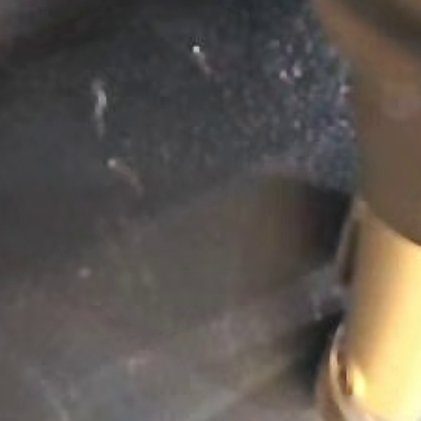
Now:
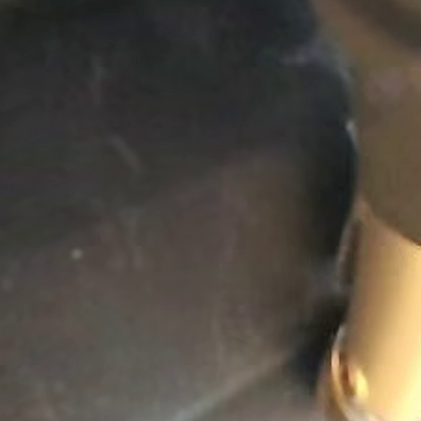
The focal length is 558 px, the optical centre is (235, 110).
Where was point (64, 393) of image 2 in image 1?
moved
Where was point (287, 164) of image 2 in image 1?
moved
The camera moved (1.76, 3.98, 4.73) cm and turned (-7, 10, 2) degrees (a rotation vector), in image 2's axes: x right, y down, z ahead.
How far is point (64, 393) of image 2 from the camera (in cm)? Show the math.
In image 1: it moved, so can't triangulate
Depth by eye ≈ 6.9 cm
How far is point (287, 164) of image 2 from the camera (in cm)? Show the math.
In image 1: it moved, so can't triangulate
Depth by eye ≈ 7.3 cm
